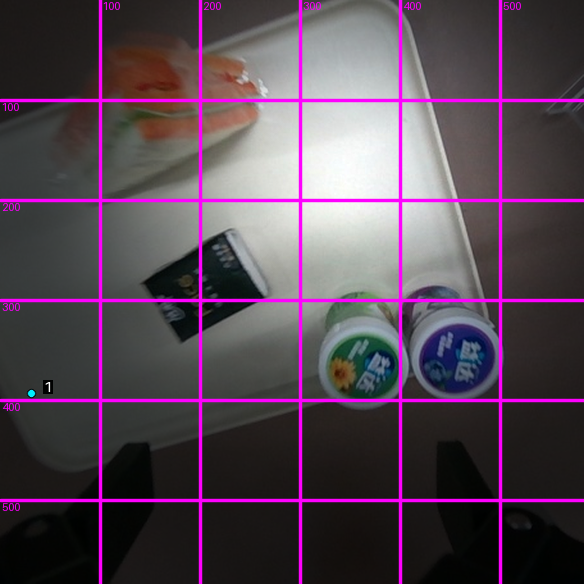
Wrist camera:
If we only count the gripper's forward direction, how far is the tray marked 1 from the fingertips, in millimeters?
Still 245 millimeters.
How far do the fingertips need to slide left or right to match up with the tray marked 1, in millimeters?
241 millimeters left.
